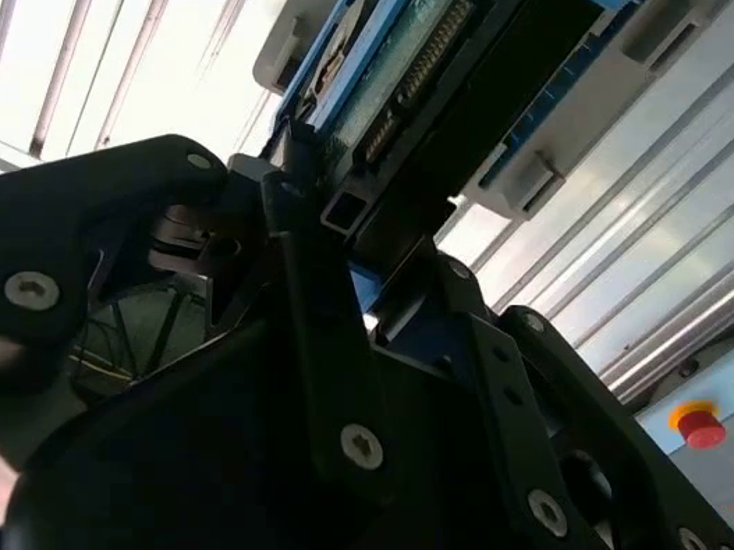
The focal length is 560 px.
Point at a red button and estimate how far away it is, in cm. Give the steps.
Pixel: (702, 430)
Opposite edges: (684, 439), (718, 420)
Span in the image = √((718 − 684)² + (439 − 420)²) = 39 px
Real span ≈ 2.8 cm
Depth = focal length × real span ÷ span in the image = 560 × 2.8 ÷ 39 = 40.2 cm
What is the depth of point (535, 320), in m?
0.12
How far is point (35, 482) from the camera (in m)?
0.05
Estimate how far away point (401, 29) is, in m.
0.13
